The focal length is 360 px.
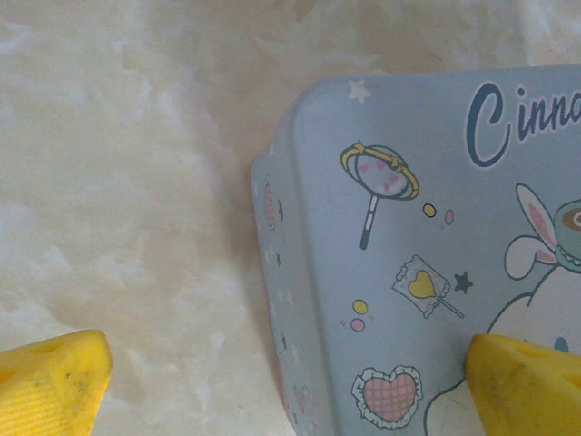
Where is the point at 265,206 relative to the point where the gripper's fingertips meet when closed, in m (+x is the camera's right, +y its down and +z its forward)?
(-0.008, -0.039, 0.034)

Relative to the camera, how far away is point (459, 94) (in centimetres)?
9.6

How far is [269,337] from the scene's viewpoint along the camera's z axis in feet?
0.510

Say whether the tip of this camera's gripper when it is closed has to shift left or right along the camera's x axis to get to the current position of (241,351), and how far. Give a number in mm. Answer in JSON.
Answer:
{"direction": "left", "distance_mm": 19}

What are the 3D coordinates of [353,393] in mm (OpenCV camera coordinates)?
(17, 41, 85)

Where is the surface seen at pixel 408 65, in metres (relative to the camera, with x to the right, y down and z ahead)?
(0.063, -0.078, 0.179)

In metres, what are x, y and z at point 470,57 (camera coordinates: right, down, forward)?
(0.099, -0.087, 0.189)

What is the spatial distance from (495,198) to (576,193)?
2.9cm

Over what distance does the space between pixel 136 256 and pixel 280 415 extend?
92 mm

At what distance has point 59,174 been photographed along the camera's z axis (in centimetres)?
13.7

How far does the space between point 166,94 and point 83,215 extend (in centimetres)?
6.0

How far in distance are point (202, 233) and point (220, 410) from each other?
0.074 meters

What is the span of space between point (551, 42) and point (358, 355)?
0.741 ft

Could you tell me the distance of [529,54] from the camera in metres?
0.200

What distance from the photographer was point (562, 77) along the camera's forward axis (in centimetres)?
10.4

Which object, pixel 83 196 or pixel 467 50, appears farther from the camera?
pixel 467 50

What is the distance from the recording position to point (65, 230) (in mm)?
136

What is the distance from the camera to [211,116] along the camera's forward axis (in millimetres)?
153

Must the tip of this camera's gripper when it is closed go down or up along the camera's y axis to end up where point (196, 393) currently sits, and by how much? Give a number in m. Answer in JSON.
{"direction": "down", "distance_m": 0.037}

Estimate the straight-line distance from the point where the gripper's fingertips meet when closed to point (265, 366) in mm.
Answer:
68

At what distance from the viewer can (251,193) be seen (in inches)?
6.12

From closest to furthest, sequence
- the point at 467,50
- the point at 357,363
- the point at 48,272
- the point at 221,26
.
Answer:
the point at 357,363 → the point at 48,272 → the point at 221,26 → the point at 467,50

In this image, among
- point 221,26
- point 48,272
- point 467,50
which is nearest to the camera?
point 48,272

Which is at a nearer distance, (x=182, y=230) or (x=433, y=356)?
(x=433, y=356)

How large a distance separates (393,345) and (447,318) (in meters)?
0.017

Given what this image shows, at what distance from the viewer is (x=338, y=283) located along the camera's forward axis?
0.281 feet

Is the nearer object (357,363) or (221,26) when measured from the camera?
(357,363)
